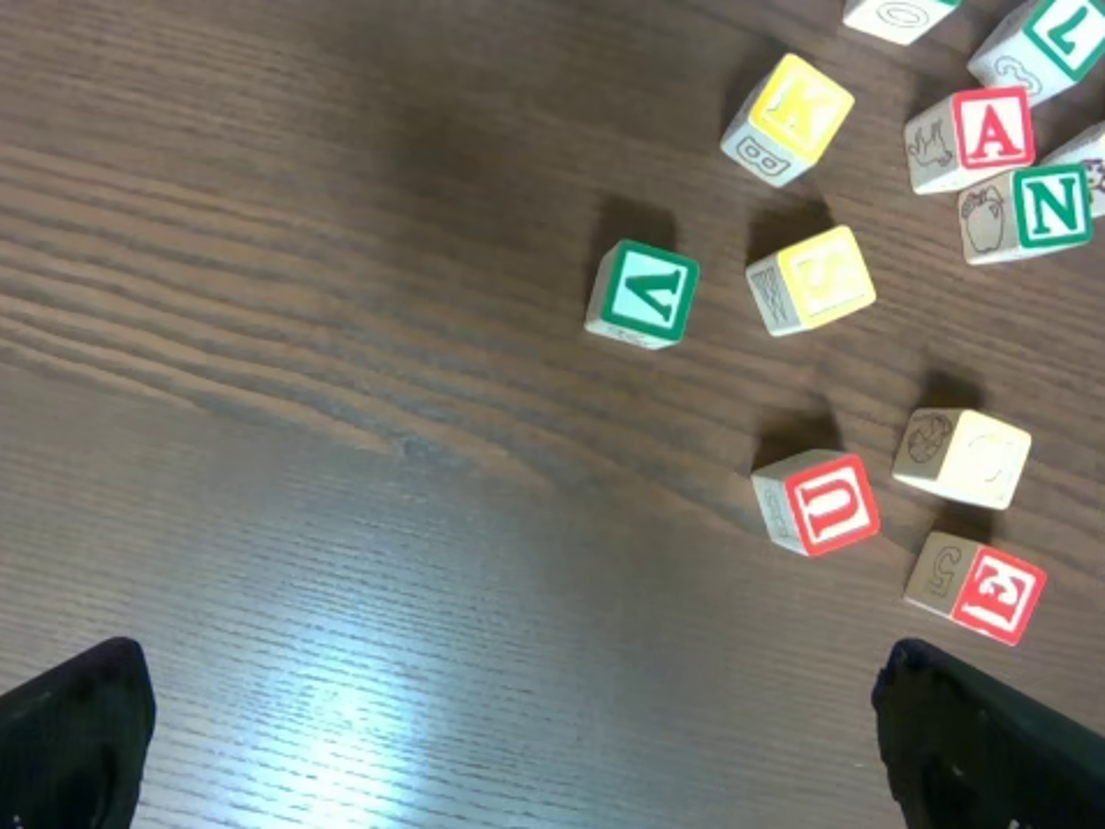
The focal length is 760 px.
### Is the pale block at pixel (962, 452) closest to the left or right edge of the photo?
right

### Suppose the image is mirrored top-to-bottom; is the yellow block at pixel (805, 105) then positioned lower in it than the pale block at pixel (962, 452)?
yes

